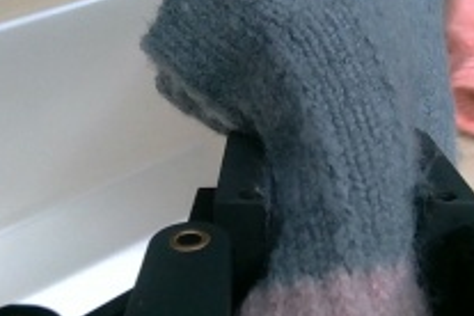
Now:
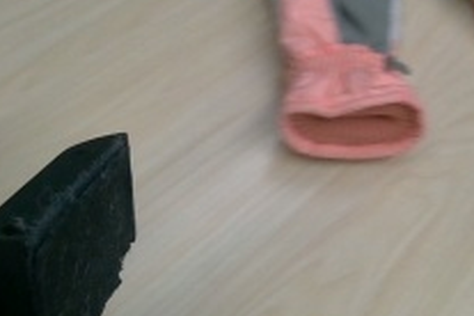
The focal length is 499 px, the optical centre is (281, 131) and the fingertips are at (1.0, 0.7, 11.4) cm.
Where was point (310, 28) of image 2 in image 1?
out of view
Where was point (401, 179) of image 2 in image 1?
out of view
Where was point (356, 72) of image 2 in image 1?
out of view
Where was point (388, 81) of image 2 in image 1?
out of view
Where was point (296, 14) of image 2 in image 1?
[466, 7]
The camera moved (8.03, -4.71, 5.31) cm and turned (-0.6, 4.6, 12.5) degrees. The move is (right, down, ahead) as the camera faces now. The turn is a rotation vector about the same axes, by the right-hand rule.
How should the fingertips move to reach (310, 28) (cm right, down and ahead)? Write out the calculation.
In image 1: out of view, so can't triangulate
Estimated depth ≈ 34.7 cm
Right of the camera = (x − centre x) × depth / focal length = (310 − 281) × 34.7 / 499 = 2.0 cm
Down from the camera = (y − centre y) × depth / focal length = (28 − 131) × 34.7 / 499 = -7.2 cm
Offset = (right, down, depth) − fingertips = (2.0, -7.2, 34.7) − (1.0, 0.7, 11.4) = (1.0, -7.9, 23.3) cm
Between the fingers? no
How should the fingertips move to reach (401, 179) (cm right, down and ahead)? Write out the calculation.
In image 1: out of view, so can't triangulate
Estimated depth ≈ 33.7 cm
Right of the camera = (x − centre x) × depth / focal length = (401 − 281) × 33.7 / 499 = 8.1 cm
Down from the camera = (y − centre y) × depth / focal length = (179 − 131) × 33.7 / 499 = 3.2 cm
Offset = (right, down, depth) − fingertips = (8.1, 3.2, 33.7) − (1.0, 0.7, 11.4) = (7.1, 2.5, 22.3) cm
Between the fingers? no
